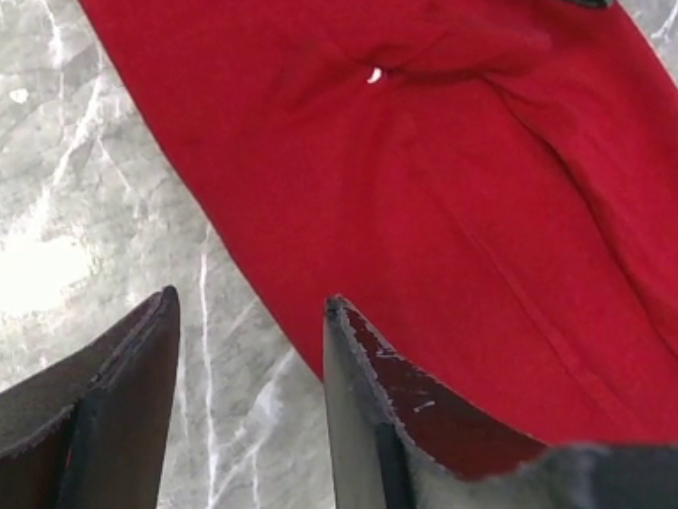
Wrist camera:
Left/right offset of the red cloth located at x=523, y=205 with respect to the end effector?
Right 13.1 cm

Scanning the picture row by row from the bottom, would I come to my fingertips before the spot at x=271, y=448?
No

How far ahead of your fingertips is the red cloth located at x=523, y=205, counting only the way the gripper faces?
~15.6 cm

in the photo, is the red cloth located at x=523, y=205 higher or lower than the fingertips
Higher

